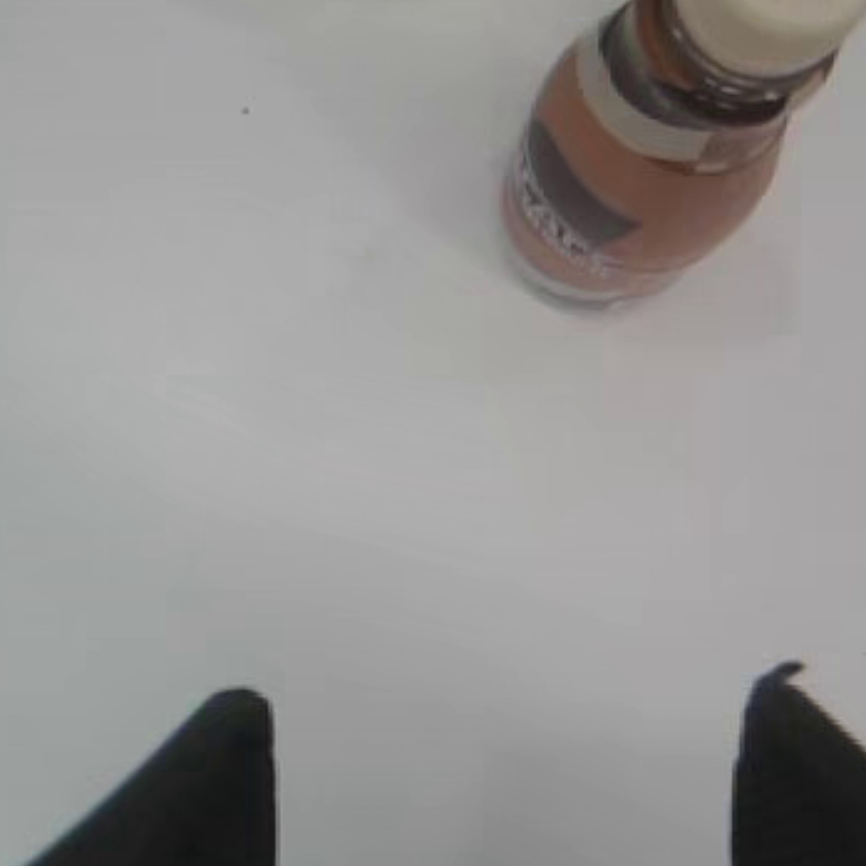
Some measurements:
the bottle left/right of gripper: Right
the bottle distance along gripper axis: 149 mm
